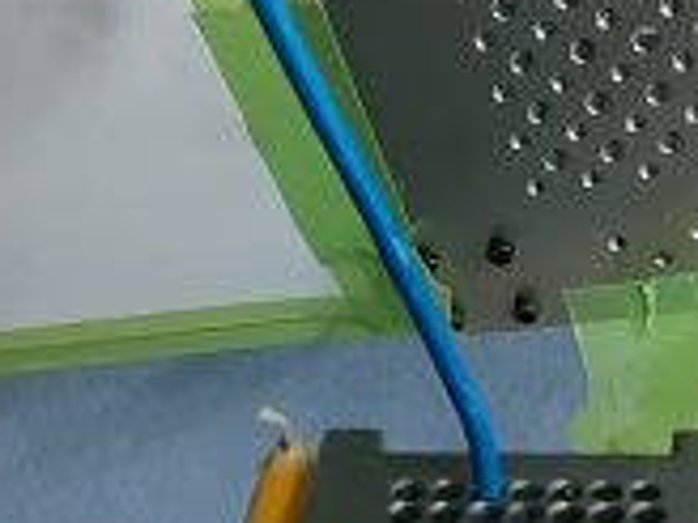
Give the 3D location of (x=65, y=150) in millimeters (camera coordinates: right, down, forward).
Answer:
(-102, -40, 489)

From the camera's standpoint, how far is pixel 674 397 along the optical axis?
0.466m

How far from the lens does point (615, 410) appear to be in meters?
0.480

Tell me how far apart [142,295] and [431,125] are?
161mm

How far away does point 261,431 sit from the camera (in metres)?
0.651

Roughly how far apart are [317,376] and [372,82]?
0.775 feet

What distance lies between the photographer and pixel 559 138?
427 mm

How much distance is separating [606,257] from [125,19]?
0.604ft

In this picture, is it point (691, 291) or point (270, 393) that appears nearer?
point (691, 291)

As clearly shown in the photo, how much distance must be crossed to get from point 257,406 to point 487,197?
9.27 inches

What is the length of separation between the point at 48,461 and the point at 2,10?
29.1 cm

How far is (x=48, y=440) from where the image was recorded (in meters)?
0.670

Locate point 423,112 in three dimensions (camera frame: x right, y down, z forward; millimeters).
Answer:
(25, -50, 435)

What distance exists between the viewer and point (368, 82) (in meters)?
0.431

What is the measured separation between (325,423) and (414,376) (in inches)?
2.07

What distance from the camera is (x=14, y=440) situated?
0.673 metres

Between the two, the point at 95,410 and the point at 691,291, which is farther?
the point at 95,410

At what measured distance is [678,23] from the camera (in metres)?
0.388

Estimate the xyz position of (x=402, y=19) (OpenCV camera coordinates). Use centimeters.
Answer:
(1.7, -7.7, 41.2)

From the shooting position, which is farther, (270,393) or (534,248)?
(270,393)

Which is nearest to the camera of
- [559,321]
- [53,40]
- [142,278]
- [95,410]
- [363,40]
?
[363,40]

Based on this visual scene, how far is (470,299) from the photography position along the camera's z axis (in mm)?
487

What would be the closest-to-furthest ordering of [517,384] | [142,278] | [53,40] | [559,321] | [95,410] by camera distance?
[53,40] < [559,321] < [142,278] < [517,384] < [95,410]
